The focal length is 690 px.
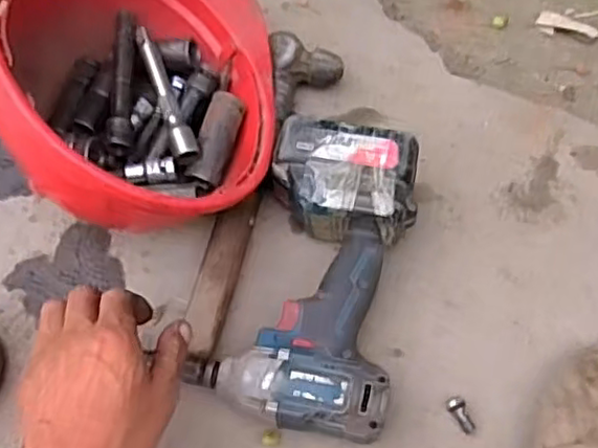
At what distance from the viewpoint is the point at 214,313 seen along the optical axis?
1.796 ft

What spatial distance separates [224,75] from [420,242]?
0.738 feet

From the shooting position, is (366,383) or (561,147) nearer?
(366,383)

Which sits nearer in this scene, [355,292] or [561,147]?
[355,292]

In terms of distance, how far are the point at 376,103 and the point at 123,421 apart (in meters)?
0.39

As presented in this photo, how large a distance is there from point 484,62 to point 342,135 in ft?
0.71

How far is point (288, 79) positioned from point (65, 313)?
0.31 m

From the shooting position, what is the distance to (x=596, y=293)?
0.56 m

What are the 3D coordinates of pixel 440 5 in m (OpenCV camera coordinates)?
(0.143, -0.215, 0.729)

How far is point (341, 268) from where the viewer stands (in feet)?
1.76

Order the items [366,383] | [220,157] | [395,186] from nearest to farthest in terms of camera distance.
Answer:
1. [366,383]
2. [395,186]
3. [220,157]

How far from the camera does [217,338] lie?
552 mm

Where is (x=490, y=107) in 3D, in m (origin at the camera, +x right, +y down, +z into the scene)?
(0.179, -0.105, 0.659)

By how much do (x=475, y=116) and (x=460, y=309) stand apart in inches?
7.55

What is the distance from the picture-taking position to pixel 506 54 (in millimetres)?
695

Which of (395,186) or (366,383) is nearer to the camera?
(366,383)

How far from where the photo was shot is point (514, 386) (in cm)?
53.0

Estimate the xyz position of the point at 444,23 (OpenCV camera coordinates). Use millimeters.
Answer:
(146, -195, 718)

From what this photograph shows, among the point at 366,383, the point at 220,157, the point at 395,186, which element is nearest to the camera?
the point at 366,383

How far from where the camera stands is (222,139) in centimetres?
59.0

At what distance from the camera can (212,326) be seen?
544mm

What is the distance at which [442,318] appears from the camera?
1.850 ft

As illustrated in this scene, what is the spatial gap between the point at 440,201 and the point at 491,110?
110 millimetres
